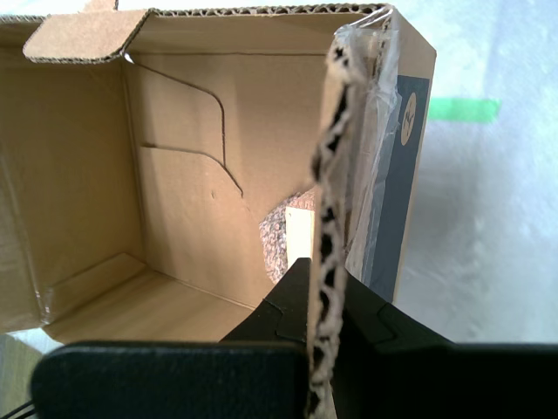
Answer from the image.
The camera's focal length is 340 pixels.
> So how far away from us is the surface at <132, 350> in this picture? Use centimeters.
Approx. 3.4 cm
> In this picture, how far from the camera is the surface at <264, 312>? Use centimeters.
Approx. 6.7 cm
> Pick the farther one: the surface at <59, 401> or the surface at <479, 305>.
The surface at <479, 305>
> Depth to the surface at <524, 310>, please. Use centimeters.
Approx. 22.6 cm
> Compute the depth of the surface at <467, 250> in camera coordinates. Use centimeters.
Approx. 23.3 cm
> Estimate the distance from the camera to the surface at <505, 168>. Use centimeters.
Approx. 22.1 cm
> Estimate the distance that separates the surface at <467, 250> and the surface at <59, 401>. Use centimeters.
Approx. 25.0 cm
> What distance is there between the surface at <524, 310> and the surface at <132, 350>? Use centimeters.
Approx. 26.9 cm
